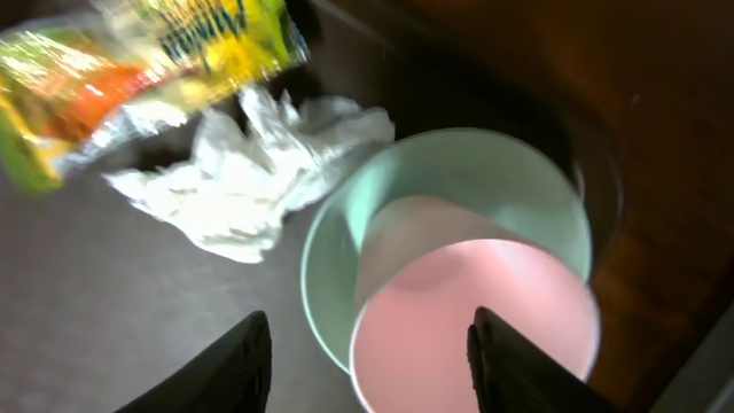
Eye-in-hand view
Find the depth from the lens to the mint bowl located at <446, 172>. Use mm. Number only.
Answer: 160
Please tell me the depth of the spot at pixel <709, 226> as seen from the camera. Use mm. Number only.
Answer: 215
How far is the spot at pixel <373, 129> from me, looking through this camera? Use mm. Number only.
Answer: 172
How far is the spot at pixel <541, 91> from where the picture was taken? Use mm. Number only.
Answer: 186
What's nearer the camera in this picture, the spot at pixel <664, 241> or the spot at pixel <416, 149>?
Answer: spot at pixel <416, 149>
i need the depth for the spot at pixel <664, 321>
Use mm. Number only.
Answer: 229
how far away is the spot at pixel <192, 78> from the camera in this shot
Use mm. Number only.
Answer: 156
